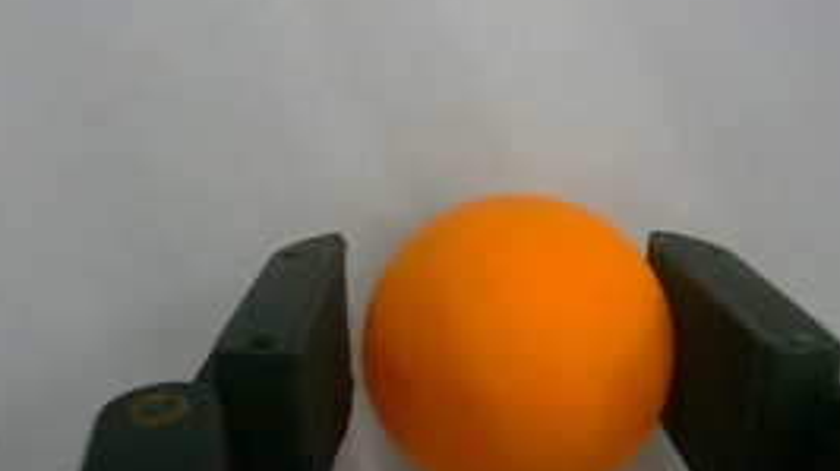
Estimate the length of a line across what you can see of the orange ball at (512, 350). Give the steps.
True span ≈ 3.8 cm
Opposite edges: (364, 350), (671, 350)
Span in the image = 671 - 364 = 307 px
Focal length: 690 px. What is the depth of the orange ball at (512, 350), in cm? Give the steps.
Depth = focal length · true span / span in the image = 690 · 3.8 / 307 = 8.5 cm
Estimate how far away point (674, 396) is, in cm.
9.1
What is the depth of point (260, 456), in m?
0.074
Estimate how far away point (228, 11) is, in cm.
11.6
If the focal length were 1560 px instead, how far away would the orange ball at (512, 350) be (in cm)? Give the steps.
Depth = focal length · true span / span in the image = 1560 · 3.8 / 307 = 19.3 cm
